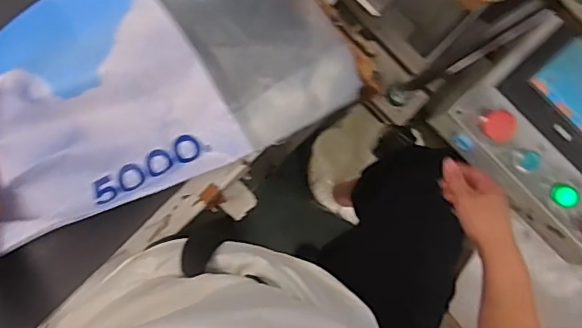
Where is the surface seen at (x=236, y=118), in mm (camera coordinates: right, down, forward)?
(-66, -53, 617)

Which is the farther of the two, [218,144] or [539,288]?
[539,288]

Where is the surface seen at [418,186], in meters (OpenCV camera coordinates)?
(0.183, 0.034, 0.769)

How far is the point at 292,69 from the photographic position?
0.628 m

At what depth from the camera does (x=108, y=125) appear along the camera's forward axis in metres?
0.588

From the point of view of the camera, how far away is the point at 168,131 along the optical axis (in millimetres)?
610

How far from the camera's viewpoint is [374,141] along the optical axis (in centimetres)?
128.8

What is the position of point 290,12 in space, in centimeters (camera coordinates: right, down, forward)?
(-0.2, -18.2, 64.0)

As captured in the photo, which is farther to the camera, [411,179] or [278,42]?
[411,179]

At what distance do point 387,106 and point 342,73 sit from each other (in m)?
0.166

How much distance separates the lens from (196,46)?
0.616 metres

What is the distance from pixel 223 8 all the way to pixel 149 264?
0.321m

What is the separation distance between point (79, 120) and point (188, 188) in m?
0.145

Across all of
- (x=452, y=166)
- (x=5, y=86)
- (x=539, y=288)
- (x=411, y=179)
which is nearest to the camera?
(x=5, y=86)

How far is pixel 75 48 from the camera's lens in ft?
1.911

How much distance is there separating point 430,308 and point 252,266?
33.4cm

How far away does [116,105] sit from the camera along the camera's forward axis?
0.592 m

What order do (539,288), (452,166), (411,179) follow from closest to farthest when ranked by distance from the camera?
(452,166)
(411,179)
(539,288)

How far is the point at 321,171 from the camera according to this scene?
50.94 inches

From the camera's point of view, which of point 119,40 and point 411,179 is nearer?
point 119,40

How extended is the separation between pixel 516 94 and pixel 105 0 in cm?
53.9

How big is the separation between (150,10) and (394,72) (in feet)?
1.209

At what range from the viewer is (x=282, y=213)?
1.395m
